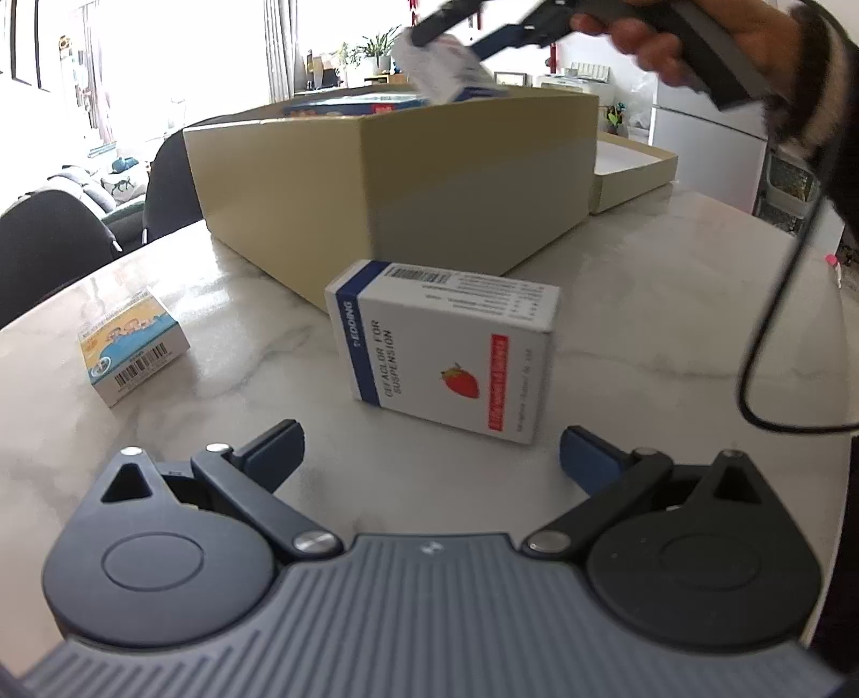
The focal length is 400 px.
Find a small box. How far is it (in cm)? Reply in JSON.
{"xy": [439, 345], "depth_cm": 13.7}
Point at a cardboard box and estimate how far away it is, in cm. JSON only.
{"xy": [443, 185], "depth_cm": 17.6}
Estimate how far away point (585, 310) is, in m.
0.23
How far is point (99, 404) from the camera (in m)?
0.17
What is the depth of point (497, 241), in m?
0.23
